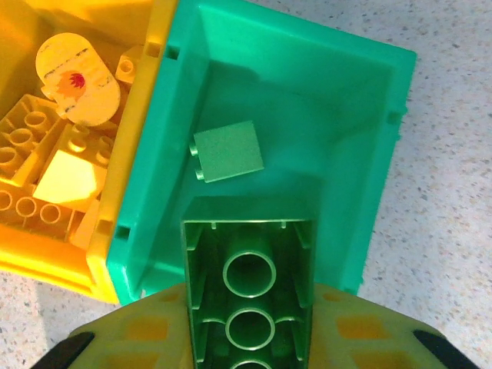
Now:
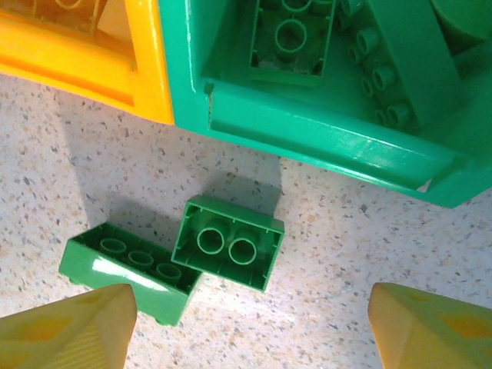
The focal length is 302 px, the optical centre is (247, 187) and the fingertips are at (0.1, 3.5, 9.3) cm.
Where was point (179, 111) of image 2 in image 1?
[123, 303]
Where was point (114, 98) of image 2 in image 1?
[77, 286]
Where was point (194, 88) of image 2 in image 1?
[132, 297]
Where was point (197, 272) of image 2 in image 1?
out of view
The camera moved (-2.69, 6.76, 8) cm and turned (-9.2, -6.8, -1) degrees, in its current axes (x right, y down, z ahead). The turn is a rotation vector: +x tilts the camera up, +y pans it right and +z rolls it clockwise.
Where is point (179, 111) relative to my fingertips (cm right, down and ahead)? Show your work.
In image 1: (123, 303)
Lens distortion: small
Without the rotation = (123, 303) rotated by (9.2, 6.8, 1) degrees = (166, 245)
Parallax in y = 245 - 111 = 134 px
Pixels from centre = 245 - 187 = 58 px
Depth = (focal length * move down - pixels from centre * move ahead) / parallax = (302 * 6.76 - 58 * 8) / 134 = (2041.52 - 464) / 134 = 1577.52 / 134 = 11.8 cm
Right of the camera = (x - centre x) * depth / focal length = (179 - 247) * 11.8 / 302 = -2.7 cm
Down from the camera = (y - centre y) * depth / focal length = (111 - 187) * 11.8 / 302 = -3.0 cm
From the fingertips = (right, down, depth) - fingertips = (-2.7, -3.0, 11.8) - (0.1, 3.5, 9.3) = (-2.8, -6.5, 2.5) cm
Would the fingertips close on that exact spot? no
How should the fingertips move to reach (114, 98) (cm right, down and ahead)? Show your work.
In image 1: (77, 286)
Lens distortion: small
Without the rotation = (77, 286) rotated by (9.2, 6.8, 1) degrees = (125, 228)
Parallax in y = 228 - 98 = 130 px
Pixels from centre = 228 - 187 = 41 px
Depth = (focal length * move down - pixels from centre * move ahead) / parallax = (302 * 6.76 - 41 * 8) / 130 = (2041.52 - 328) / 130 = 1713.52 / 130 = 13.2 cm
Right of the camera = (x - centre x) * depth / focal length = (114 - 247) * 13.2 / 302 = -5.8 cm
Down from the camera = (y - centre y) * depth / focal length = (98 - 187) * 13.2 / 302 = -3.9 cm
From the fingertips = (right, down, depth) - fingertips = (-5.8, -3.9, 13.2) - (0.1, 3.5, 9.3) = (-5.9, -7.4, 3.9) cm
Would the fingertips close on that exact spot? no
